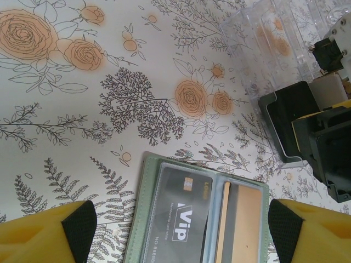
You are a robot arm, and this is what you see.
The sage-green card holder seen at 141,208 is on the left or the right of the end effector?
The answer is left.
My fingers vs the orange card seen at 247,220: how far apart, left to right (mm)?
Maybe 69 mm right.
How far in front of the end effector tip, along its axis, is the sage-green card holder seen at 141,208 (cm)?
I'd say 5.8 cm.
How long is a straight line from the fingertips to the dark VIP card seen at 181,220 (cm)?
approx 9.7 cm
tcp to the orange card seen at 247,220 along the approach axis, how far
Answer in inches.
Approx. 3.4 in.
